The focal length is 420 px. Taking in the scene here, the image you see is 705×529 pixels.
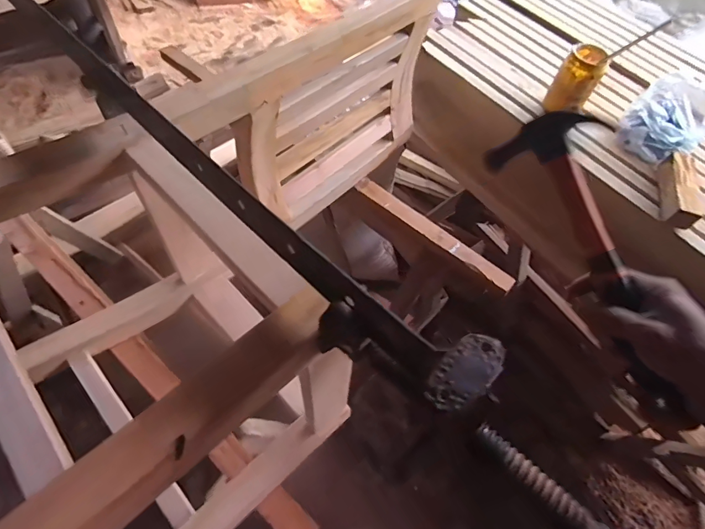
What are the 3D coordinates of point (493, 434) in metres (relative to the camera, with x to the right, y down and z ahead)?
(0.108, 0.130, 0.327)

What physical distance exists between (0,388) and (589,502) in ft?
5.625

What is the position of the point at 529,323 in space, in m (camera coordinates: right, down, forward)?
(0.620, 0.208, 1.494)

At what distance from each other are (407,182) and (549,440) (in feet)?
3.730

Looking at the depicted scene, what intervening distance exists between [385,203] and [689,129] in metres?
0.719

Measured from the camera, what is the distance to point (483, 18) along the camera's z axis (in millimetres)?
1317

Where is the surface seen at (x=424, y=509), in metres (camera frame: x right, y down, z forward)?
(0.237, 0.810, 1.400)

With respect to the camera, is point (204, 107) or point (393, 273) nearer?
point (204, 107)

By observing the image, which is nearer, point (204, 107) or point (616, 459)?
point (204, 107)

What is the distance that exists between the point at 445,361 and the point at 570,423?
4.826ft

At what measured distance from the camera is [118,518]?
11.84 inches

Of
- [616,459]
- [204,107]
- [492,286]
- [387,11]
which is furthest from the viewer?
[616,459]

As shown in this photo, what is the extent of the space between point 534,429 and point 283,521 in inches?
45.91

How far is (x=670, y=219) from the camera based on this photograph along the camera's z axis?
88.8 centimetres

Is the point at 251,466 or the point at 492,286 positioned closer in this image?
the point at 251,466

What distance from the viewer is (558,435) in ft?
4.908

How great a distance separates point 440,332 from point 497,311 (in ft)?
0.996

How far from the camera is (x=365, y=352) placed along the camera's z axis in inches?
60.22

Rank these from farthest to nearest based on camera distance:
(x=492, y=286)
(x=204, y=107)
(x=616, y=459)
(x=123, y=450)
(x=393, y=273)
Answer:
1. (x=393, y=273)
2. (x=616, y=459)
3. (x=492, y=286)
4. (x=204, y=107)
5. (x=123, y=450)

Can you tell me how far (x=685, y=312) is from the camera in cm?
37.8

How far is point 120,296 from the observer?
4.717 ft

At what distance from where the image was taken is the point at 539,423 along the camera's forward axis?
152.2cm

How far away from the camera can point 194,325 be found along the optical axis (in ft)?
3.073
